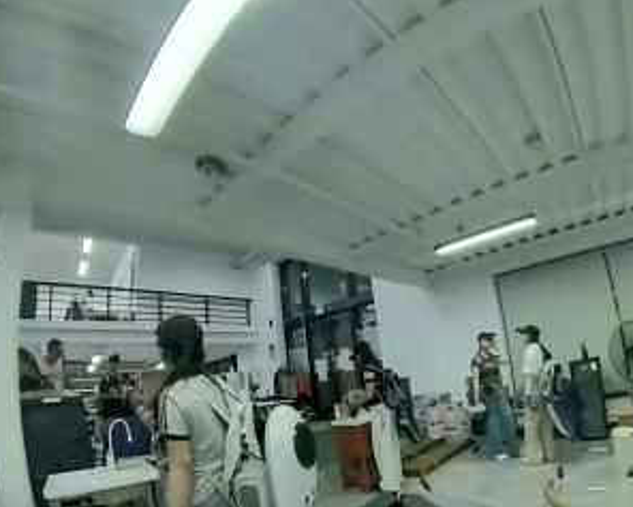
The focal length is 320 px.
- Guess how far the spot at pixel (499,193) is from the lens. Give it in centimetres. Leave out the unit.
= 295
- Tell me the distance between the camera and the spot at pixel (591,454). Give it in centimetres. Leave out the unit.
= 214
- What's the depth of the spot at pixel (298,67) in this frame (centimetres)? Leave out the unit.
= 183
- In this picture, how far from the camera is the spot at pixel (229,161) (centimetres)? Leave out the unit.
= 258
- Find the depth of the spot at pixel (195,486). Give it in centimetres. Leave out the unit.
= 93
- what's the real distance the spot at pixel (499,193) to the spot at pixel (298,67)
Give it in centimetres. Leave out the unit.
= 224
- Of the spot at pixel (386,234) and the spot at pixel (182,105), is the latter farther from the camera? True or false?
= false
